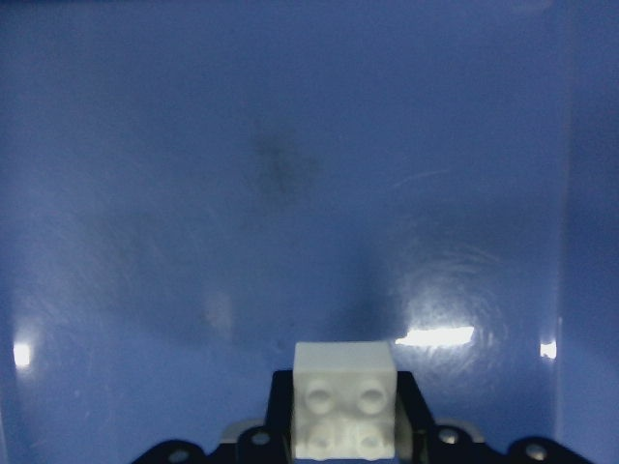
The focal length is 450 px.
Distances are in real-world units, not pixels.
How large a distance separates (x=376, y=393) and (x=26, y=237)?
0.443 ft

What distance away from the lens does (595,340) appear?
0.16 m

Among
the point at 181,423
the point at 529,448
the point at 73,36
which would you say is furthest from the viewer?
the point at 181,423

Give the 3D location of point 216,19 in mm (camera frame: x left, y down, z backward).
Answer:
(33, -74, -155)

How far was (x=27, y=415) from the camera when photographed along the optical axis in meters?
0.17

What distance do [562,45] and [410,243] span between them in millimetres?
89

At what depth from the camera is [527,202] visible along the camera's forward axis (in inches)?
6.61

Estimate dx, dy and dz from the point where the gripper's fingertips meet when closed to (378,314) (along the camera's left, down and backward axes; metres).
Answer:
(-0.013, -0.027, -0.011)

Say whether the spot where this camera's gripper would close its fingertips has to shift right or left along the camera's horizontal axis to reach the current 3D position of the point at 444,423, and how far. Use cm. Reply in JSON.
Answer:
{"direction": "right", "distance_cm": 2.3}

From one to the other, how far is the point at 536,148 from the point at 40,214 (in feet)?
0.60

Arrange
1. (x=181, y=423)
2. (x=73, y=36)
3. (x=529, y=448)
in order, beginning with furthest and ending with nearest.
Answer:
(x=181, y=423) > (x=73, y=36) > (x=529, y=448)

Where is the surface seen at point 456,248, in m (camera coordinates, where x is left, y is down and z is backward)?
(-0.055, 0.006, -0.169)

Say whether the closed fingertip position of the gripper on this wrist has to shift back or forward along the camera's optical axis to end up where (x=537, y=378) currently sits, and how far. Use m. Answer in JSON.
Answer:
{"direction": "forward", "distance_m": 0.019}

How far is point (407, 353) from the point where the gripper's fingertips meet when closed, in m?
0.03

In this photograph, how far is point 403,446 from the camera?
0.13 metres

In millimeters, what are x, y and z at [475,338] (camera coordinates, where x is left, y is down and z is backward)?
(-64, 41, -175)

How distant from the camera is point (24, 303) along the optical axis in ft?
0.54

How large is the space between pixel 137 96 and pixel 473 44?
0.393ft

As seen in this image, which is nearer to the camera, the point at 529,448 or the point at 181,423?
the point at 529,448

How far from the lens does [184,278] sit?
0.547 ft

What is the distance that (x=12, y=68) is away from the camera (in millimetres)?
154

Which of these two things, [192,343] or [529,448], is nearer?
[529,448]

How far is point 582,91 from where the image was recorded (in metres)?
0.16

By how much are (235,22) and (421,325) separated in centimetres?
12.9

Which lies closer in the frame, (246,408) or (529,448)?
(529,448)

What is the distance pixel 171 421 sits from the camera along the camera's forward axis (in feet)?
0.57

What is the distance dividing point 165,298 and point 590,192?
0.521 ft
